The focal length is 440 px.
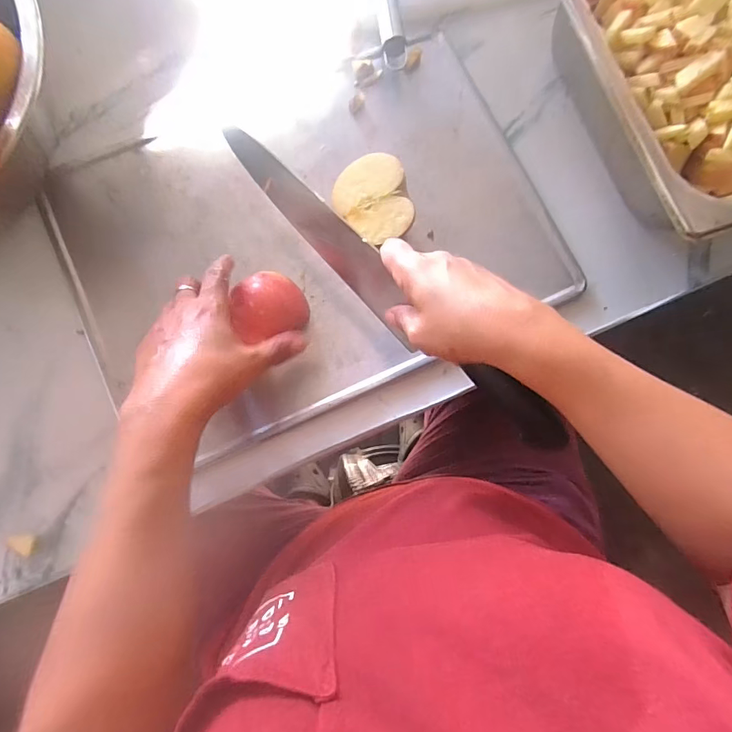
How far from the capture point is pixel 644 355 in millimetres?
1434

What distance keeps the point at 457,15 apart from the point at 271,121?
0.794ft

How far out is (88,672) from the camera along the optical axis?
0.238 metres

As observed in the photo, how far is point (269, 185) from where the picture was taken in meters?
0.367

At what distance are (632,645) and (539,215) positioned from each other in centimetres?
38.7

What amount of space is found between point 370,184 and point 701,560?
1.221 ft

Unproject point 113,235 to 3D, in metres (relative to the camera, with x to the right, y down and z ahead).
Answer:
(-0.246, -0.127, 0.431)

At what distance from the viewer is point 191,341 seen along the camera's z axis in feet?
1.018

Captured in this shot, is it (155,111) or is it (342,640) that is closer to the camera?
(342,640)

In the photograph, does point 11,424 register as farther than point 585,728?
Yes

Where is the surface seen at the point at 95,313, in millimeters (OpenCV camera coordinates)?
(-254, -49, 416)

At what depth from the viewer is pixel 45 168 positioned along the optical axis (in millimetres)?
417

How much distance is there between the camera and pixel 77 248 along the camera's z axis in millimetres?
425

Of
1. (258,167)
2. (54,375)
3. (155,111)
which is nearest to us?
(258,167)

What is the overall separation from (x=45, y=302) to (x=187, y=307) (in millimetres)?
188

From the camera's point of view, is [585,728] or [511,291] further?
[511,291]

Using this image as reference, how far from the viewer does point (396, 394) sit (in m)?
0.414

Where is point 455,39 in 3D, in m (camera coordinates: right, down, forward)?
(0.098, -0.358, 0.486)

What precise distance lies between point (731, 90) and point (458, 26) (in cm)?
28.1

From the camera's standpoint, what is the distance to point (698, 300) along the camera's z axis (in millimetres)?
1333

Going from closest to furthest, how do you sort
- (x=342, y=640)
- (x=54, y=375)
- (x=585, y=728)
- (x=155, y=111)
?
(x=585, y=728) → (x=342, y=640) → (x=54, y=375) → (x=155, y=111)

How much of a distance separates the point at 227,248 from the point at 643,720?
1.438ft

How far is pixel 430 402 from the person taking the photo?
1.351 ft
